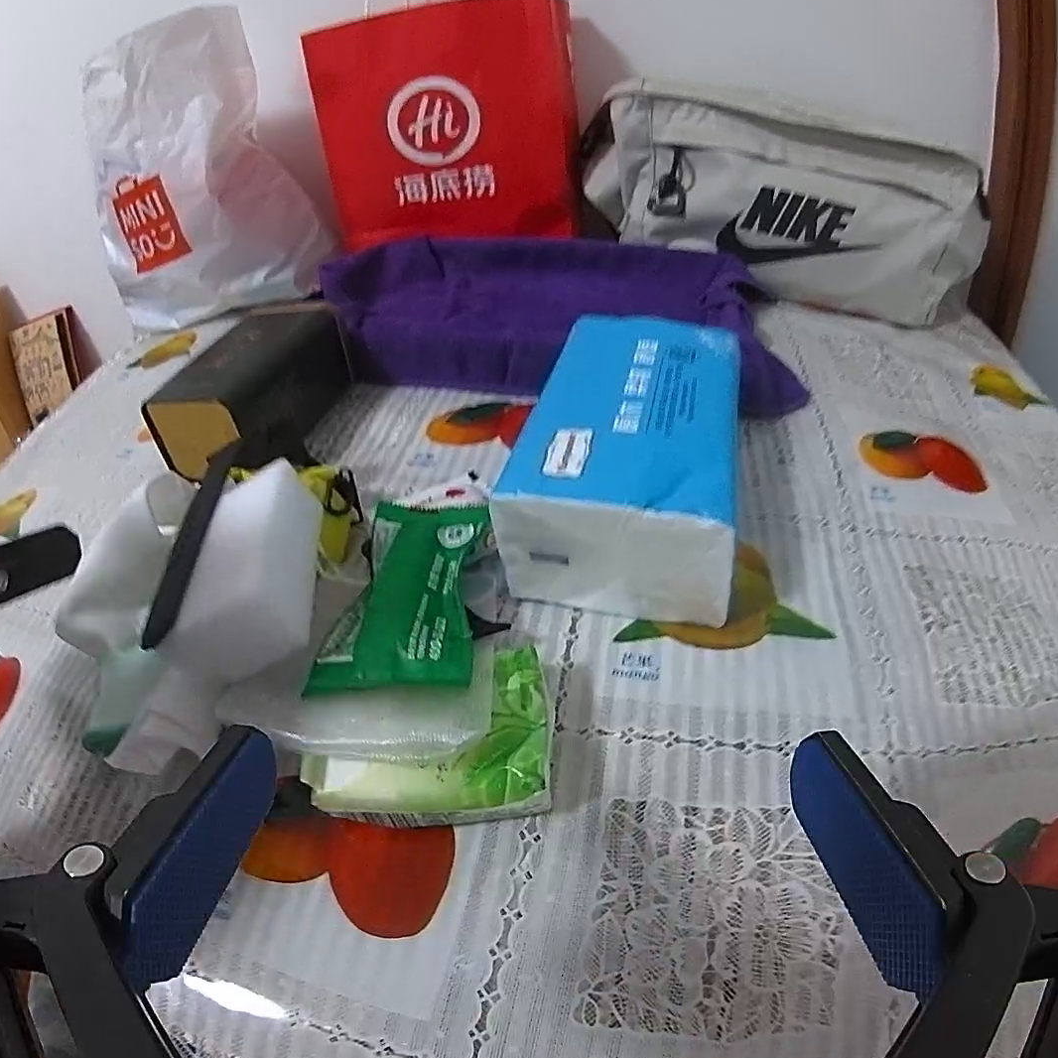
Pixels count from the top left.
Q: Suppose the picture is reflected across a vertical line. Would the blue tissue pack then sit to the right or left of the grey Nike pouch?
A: Right
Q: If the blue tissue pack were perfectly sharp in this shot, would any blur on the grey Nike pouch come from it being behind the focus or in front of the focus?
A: Behind the focus
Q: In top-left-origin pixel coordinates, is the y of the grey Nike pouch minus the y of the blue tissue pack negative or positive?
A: Negative
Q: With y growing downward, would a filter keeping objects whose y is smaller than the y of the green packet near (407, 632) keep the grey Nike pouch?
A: Yes
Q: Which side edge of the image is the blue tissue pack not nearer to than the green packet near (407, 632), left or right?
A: Left
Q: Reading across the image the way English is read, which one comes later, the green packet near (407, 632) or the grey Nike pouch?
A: The grey Nike pouch
